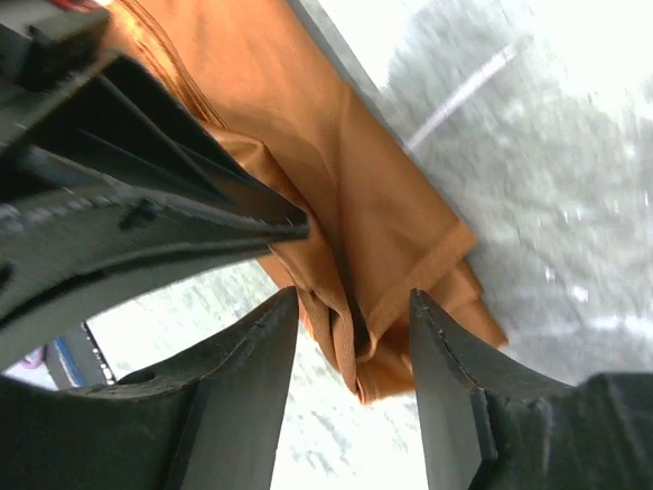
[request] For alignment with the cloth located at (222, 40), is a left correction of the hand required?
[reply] Yep.
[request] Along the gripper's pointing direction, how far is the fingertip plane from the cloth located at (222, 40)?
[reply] 117 millimetres.
